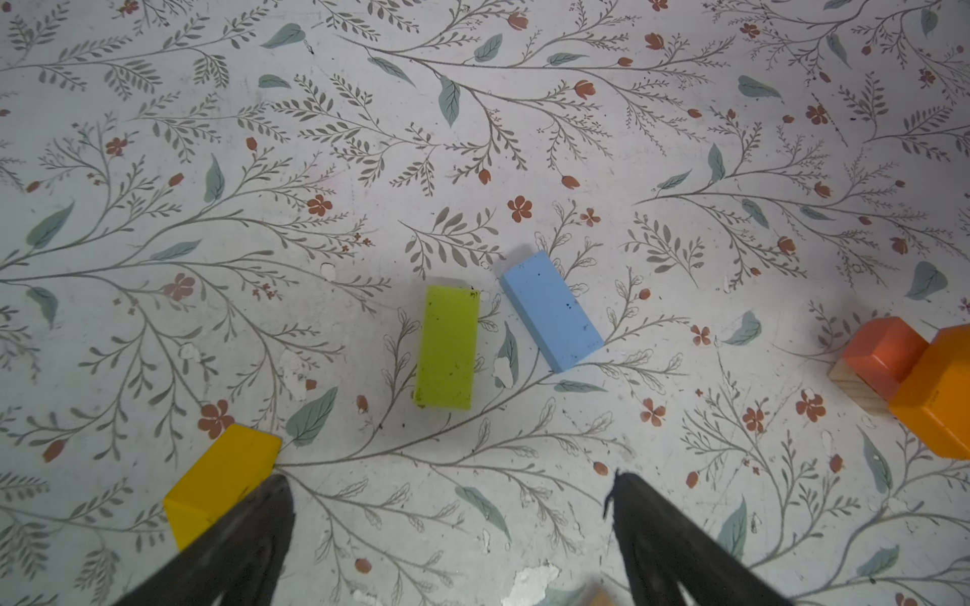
Horizontally in the photo, is the path from the yellow block at (234, 465) to the green block at (446, 364) to the right or to the left? Right.
What direction should the gripper shift laterally to get farther from the blue block at (561, 326)? Left.
To place the green block at (446, 364) at the yellow block at (234, 465), would a person move it down or up in the picture? Down.
